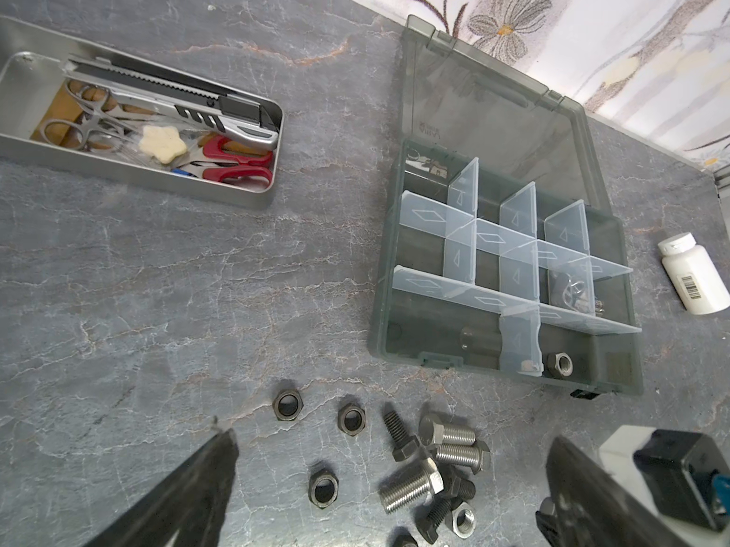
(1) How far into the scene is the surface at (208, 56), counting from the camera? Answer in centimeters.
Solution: I'd say 30.4 centimeters.
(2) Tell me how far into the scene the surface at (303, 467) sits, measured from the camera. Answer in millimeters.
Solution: 245 millimeters, roughly.
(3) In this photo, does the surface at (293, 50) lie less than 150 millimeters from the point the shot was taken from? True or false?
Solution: false
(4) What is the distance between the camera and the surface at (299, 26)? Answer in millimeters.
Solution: I'd estimate 345 millimeters.
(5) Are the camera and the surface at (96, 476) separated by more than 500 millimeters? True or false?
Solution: false
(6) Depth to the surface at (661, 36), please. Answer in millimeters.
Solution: Estimated at 407 millimeters.
